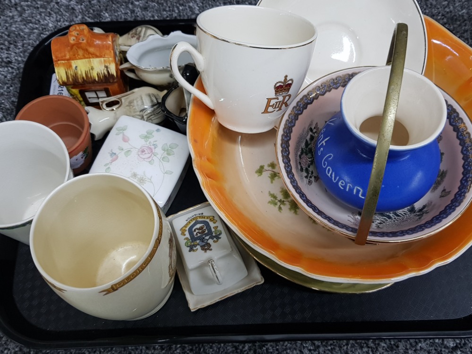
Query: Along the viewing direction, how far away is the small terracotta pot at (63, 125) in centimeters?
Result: 37.0 cm.
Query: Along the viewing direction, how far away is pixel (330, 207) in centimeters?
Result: 28.9 cm.
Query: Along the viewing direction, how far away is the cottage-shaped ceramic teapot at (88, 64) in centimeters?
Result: 34.9 cm.
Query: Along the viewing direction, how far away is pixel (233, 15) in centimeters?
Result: 29.3 cm.
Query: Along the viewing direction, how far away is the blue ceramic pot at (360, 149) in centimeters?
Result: 26.1 cm.
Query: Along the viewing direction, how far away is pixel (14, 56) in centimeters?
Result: 46.5 cm.
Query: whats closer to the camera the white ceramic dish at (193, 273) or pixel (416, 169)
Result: Pixel (416, 169).
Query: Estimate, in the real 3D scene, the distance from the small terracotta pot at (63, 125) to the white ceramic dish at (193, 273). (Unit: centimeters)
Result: 16.7 cm.
